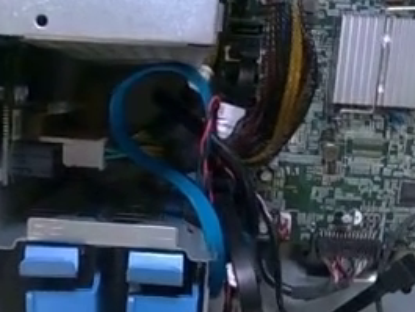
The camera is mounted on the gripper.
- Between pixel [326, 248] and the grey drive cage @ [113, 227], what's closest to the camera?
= grey drive cage @ [113, 227]
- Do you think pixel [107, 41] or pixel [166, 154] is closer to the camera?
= pixel [107, 41]
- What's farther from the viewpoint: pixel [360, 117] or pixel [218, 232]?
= pixel [360, 117]
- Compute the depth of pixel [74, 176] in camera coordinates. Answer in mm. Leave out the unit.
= 234
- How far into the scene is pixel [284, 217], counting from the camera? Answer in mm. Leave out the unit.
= 312
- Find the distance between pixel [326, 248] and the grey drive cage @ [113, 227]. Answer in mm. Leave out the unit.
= 165
